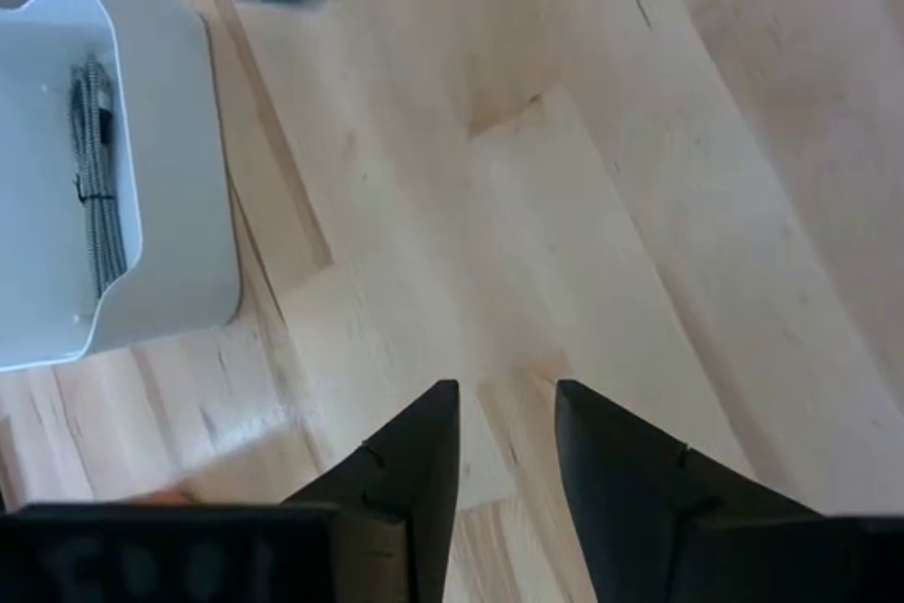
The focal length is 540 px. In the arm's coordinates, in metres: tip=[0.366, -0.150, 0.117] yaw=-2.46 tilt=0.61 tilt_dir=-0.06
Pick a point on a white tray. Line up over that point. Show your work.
White tray: pixel (164, 252)
Spot straight below the gripper: (610, 368)
Offset right in the image ≈ -0.191 m
Offset up in the image ≈ 0.052 m
Image right, in the arm's axes = (cos(yaw), sin(yaw)) = (cos(-2.46), sin(-2.46)) = (-0.777, -0.630)
Image up, in the arm's axes = (-sin(yaw), cos(yaw)) = (0.630, -0.777)
Move = offset right × image right + offset up × image up = -0.191 × (-0.777, -0.630) + 0.052 × (0.630, -0.777) = (0.181, 0.080) m
Goal = tip + move = (0.366, -0.150) + (0.181, 0.080) = (0.547, -0.070) m
Length of the move = √(0.181² + 0.080²) = 0.198 m
Lined up already (within 0.02 m)? 0.198 ≥ 0.02, so no
